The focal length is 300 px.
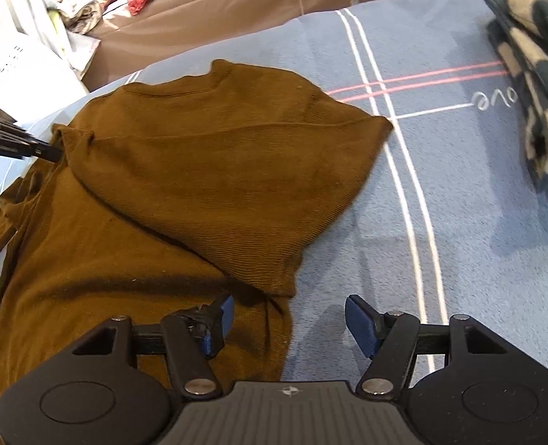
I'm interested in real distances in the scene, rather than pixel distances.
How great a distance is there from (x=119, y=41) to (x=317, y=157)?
43.93 inches

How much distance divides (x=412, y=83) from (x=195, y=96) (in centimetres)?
21.9

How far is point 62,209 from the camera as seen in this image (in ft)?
0.910

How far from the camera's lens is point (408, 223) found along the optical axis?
183 millimetres

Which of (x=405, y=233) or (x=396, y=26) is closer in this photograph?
(x=405, y=233)

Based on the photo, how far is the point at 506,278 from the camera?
147 millimetres

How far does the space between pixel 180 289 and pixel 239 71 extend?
0.224m

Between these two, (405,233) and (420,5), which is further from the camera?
(420,5)

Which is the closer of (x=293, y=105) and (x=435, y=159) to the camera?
(x=435, y=159)

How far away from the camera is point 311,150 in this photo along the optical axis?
0.216m

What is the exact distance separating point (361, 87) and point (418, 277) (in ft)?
0.563

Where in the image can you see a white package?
[5,68]

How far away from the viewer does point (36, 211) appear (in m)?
0.283

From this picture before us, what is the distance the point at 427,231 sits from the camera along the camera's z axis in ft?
0.580

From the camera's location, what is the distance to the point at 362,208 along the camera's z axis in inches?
7.71

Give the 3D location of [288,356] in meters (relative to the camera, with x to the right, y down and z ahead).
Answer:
(0.008, 0.082, 0.169)

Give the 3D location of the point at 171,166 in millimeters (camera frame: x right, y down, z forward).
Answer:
(-92, -50, 250)

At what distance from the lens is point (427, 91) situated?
21.8cm
